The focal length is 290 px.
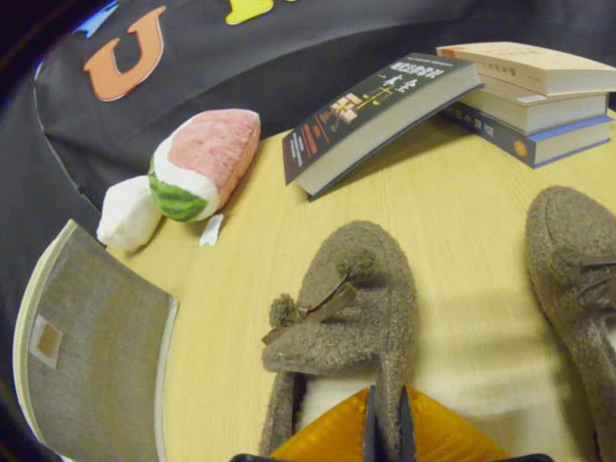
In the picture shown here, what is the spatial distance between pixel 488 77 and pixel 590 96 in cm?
13.6

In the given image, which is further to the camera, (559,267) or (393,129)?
(393,129)

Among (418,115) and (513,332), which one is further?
(418,115)

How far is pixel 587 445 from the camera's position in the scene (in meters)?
0.056

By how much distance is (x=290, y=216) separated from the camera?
1.143ft

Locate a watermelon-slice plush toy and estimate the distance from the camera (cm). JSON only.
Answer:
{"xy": [197, 164], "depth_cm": 38.3}

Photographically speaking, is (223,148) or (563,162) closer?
(563,162)

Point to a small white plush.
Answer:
[129, 213]

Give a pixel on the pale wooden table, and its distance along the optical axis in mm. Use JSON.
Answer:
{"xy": [473, 204], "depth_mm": 238}

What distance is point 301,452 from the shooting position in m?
0.074

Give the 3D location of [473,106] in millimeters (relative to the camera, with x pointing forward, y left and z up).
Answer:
(300, -193, 194)

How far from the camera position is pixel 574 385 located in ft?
0.299

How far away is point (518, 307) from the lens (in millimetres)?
150

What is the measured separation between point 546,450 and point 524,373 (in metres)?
0.063

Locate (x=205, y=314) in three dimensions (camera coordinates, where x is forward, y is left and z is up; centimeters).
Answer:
(29.4, 11.8, -9.7)

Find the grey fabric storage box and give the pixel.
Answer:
(93, 359)

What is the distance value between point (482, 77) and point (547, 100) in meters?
0.109

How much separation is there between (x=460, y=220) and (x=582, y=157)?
0.202 m

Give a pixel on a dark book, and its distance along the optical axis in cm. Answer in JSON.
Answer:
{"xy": [374, 119], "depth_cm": 29.7}

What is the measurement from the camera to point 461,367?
0.466 ft

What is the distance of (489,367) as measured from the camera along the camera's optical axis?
0.434 ft

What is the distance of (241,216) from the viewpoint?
41.0 centimetres
